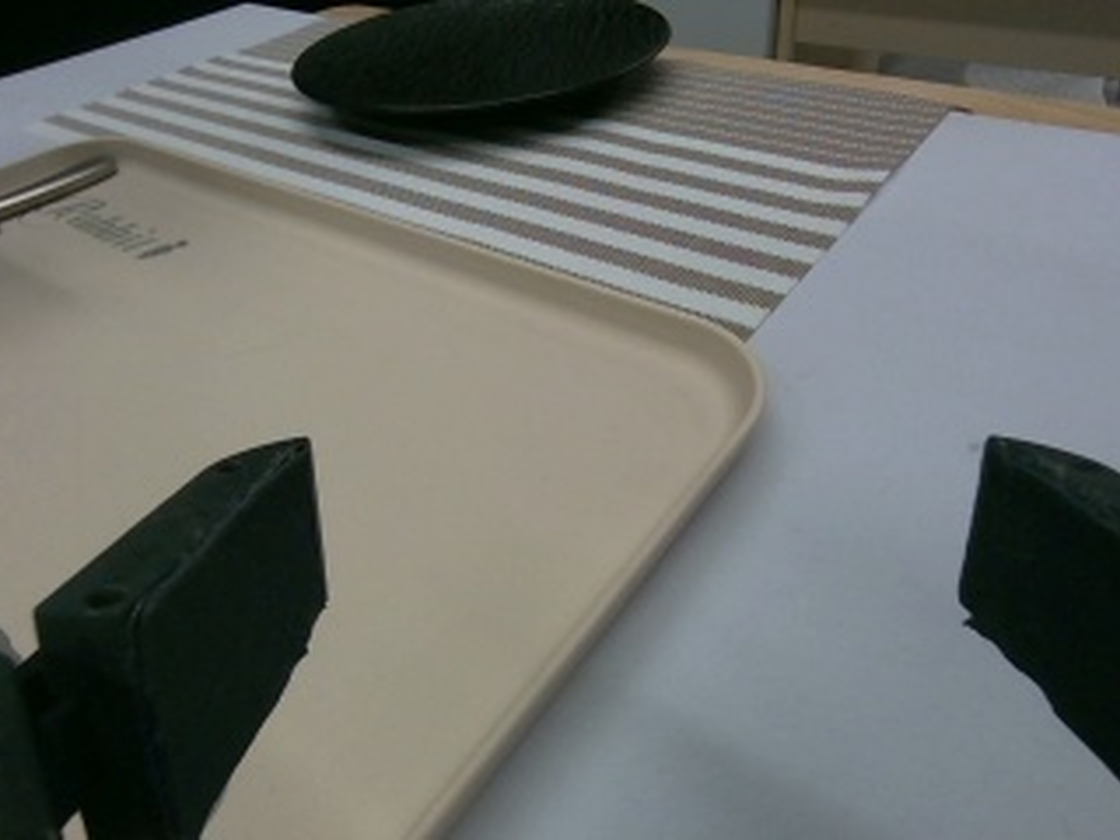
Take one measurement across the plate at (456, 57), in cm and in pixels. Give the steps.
Actual size: about 20.0 cm
Opposite edges: (294, 67), (661, 45)
Size in pixels = sqrt((661 - 294)^2 + (67 - 45)^2) = 368 px
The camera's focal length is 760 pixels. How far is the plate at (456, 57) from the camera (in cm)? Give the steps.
Depth = focal length * actual size / size in pixels = 760 * 20.0 / 368 = 41.3 cm
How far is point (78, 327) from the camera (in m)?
0.269
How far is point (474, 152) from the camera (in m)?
0.362
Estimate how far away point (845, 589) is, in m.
0.169
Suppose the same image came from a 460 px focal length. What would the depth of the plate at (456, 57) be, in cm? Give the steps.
Depth = focal length * actual size / size in pixels = 460 * 20.0 / 368 = 25.0 cm
